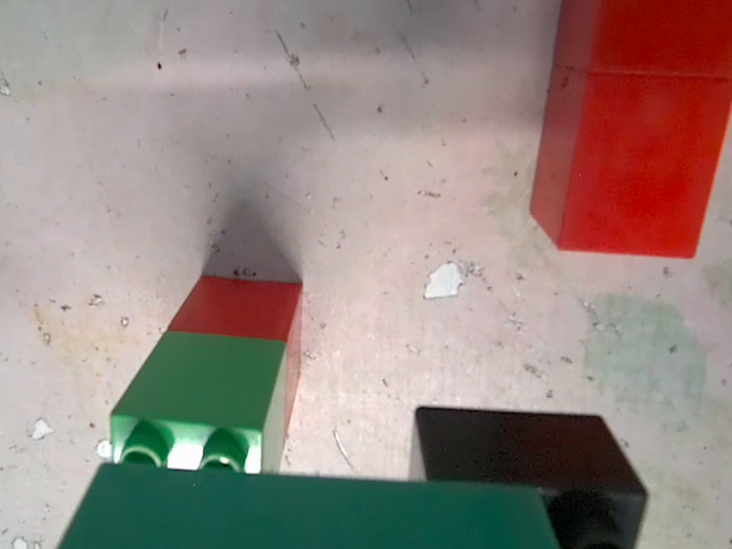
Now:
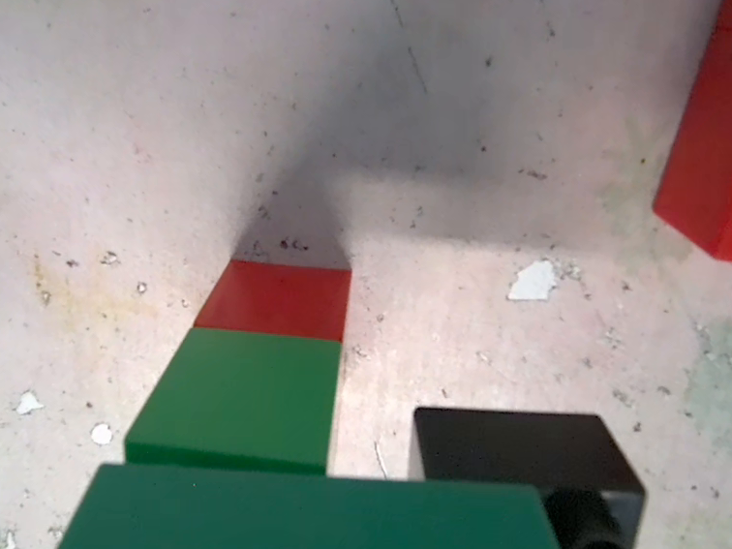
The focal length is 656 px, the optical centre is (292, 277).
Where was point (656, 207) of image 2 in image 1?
[532, 210]
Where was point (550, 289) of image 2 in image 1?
[458, 285]
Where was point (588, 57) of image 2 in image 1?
[458, 97]
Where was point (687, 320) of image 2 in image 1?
[575, 300]
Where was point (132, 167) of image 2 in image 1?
[106, 224]
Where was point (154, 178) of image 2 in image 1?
[125, 231]
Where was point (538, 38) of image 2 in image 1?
[416, 86]
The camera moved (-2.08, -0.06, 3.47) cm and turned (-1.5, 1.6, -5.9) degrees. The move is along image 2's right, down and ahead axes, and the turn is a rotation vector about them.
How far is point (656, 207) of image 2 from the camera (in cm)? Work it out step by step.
In image 1: (532, 210)
Lens distortion: small
Without the rotation = (532, 210) rotated by (1.5, -1.6, 5.9) degrees = (518, 217)
Shift in x = 518 - 656 = -138 px
Pixels from centre = 518 - 292 = 226 px
Depth = (focal length * move right - pixels from centre * move ahead) / shift = (656 * (-2.08) - 226 * 3.47) / (-138) = (-1364.48 - 784.22) / (-138) = -2148.7 / (-138) = 15.6 cm
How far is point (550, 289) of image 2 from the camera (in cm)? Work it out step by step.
In image 1: (458, 285)
Lens distortion: small
Without the rotation = (458, 285) rotated by (1.5, -1.6, 5.9) degrees = (438, 284)
Shift in x = 438 - 550 = -112 px
Pixels from centre = 438 - 292 = 146 px
Depth = (focal length * move right - pixels from centre * move ahead) / shift = (656 * (-2.08) - 146 * 3.47) / (-112) = (-1364.48 - 506.62) / (-112) = -1871.1 / (-112) = 16.7 cm
